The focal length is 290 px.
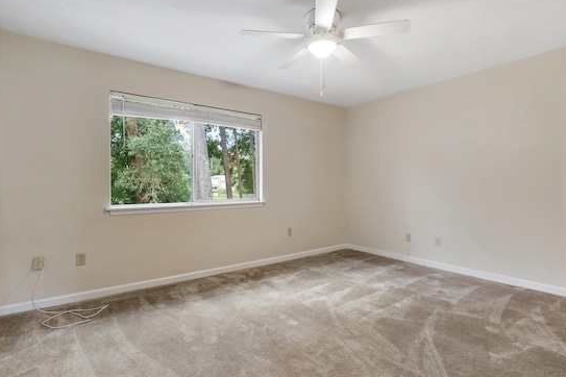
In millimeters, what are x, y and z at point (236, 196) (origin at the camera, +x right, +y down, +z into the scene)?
(-619, 106, 3898)

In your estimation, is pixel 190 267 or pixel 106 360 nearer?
pixel 106 360

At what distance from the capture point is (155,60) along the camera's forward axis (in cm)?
308

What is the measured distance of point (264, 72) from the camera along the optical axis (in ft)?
11.0

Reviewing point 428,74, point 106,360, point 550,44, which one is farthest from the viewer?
point 428,74

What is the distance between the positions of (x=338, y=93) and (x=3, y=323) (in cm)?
422

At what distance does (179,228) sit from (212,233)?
40 cm

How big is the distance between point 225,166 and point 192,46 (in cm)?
150

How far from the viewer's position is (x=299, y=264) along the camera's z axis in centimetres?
399

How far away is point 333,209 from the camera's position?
15.7 feet

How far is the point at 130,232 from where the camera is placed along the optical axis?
3060mm

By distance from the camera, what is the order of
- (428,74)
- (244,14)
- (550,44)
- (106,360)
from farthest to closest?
(428,74), (550,44), (244,14), (106,360)

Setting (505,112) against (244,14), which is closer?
(244,14)

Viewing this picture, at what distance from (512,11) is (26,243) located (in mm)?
4373

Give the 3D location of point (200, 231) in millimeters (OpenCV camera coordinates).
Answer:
(-971, 515, 3480)

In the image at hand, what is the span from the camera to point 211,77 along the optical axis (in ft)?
11.6

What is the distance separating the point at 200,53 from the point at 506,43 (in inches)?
114

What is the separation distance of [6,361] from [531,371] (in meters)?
3.15

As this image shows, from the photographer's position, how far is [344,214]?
493 cm

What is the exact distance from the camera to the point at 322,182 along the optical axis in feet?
15.2

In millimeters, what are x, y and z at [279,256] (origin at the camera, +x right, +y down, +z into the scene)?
(-37, 977, 4136)

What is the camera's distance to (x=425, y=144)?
150 inches

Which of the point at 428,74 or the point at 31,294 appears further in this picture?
the point at 428,74
